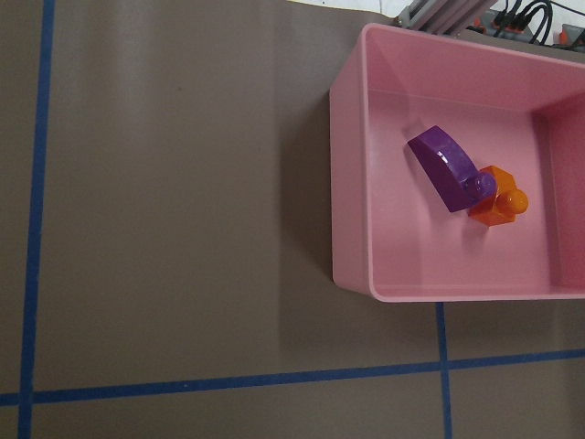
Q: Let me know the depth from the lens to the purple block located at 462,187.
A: Around 44.4 cm.
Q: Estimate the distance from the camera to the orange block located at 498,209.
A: Around 45.0 cm.
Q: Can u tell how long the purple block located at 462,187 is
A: Around 9.4 cm.
